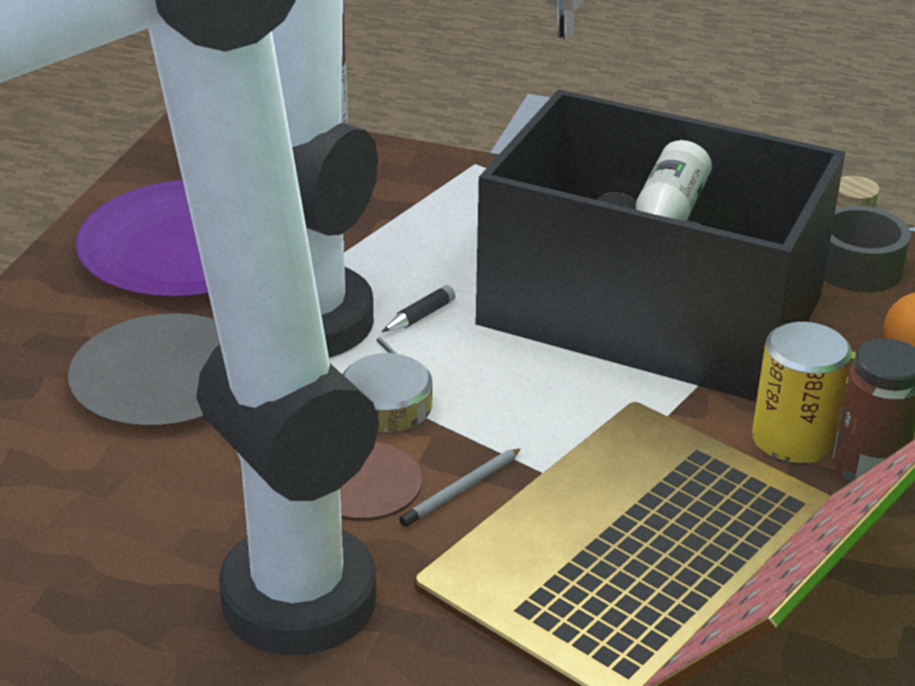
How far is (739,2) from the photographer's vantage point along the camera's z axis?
427.4 cm

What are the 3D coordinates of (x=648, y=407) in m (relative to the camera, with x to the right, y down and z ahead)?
(0.176, 0.059, 1.496)

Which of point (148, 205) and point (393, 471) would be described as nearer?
point (393, 471)

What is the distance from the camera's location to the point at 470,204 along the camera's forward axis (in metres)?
1.811

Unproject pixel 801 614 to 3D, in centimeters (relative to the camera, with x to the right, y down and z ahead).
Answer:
(27.6, 21.8, 130.1)

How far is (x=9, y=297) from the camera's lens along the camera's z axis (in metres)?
1.652

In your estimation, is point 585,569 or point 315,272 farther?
point 315,272

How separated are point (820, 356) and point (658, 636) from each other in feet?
0.988

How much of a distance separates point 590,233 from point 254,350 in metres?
0.485

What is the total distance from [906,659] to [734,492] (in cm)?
21.3

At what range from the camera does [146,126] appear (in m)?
3.686

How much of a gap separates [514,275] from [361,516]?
12.32 inches

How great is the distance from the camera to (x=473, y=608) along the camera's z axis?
1.284m

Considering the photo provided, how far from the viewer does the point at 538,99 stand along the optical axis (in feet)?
10.941

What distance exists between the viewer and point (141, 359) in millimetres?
1562

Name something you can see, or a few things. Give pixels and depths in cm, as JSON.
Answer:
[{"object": "jar", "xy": [876, 407], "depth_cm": 136.9}, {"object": "can", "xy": [801, 393], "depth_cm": 140.0}]

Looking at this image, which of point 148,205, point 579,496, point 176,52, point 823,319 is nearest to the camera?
point 176,52

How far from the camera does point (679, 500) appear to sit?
54.72 inches
